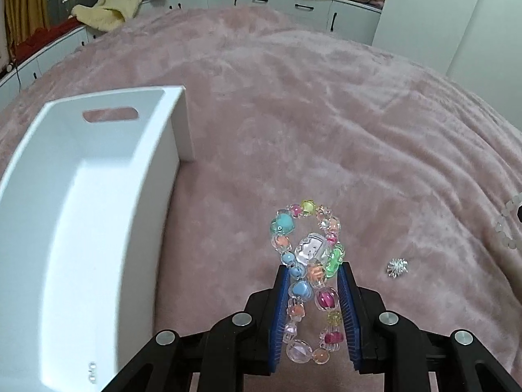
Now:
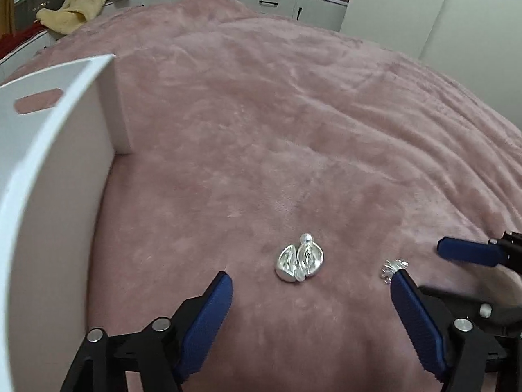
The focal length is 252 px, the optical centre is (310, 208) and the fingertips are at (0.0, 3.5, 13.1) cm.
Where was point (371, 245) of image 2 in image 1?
[381, 246]
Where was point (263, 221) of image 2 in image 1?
[301, 223]
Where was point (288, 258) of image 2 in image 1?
[318, 253]
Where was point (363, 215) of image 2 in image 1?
[378, 223]
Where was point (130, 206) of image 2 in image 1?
[196, 206]
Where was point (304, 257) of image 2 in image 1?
[330, 253]
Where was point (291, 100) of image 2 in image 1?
[326, 120]
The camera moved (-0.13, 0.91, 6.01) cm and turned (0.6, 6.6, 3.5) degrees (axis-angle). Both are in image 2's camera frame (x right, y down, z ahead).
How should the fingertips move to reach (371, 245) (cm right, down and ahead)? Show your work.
Same point in image 1: (381, 246)
Lens distortion: too large to triangulate
Estimated depth ≈ 18.6 cm
Right of the camera = (x - centre x) · depth / focal length = (371 - 310) · 18.6 / 252 = 4.5 cm
Down from the camera = (y - centre y) · depth / focal length = (245 - 208) · 18.6 / 252 = 2.7 cm
From the fingertips = (right, down, depth) - fingertips = (4.5, 2.7, 18.6) - (0.0, 3.5, 13.1) = (4.5, -0.8, 5.5) cm
Between the fingers? no
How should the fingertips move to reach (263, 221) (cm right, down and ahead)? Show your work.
Same point in image 1: (301, 223)
Lens distortion: small
Without the rotation = (301, 223) rotated by (-0.6, -6.6, -3.5) degrees = (273, 227)
Disparity in x = 273 - 263 = 10 px
Pixels from centre = 273 - 310 = -37 px
Depth = (focal length · move right - pixels from centre · move ahead) / disparity = (252 · (-0.13) - (-37) · 6.01) / 10 = (-32.76 - (-222.37)) / 10 = 189.61 / 10 = 19.0 cm
Right of the camera = (x - centre x) · depth / focal length = (263 - 310) · 19.0 / 252 = -3.5 cm
Down from the camera = (y - centre y) · depth / focal length = (221 - 208) · 19.0 / 252 = 1.0 cm
From the fingertips = (right, down, depth) - fingertips = (-3.5, 1.0, 19.0) - (0.0, 3.5, 13.1) = (-3.5, -2.5, 5.9) cm
Between the fingers? no
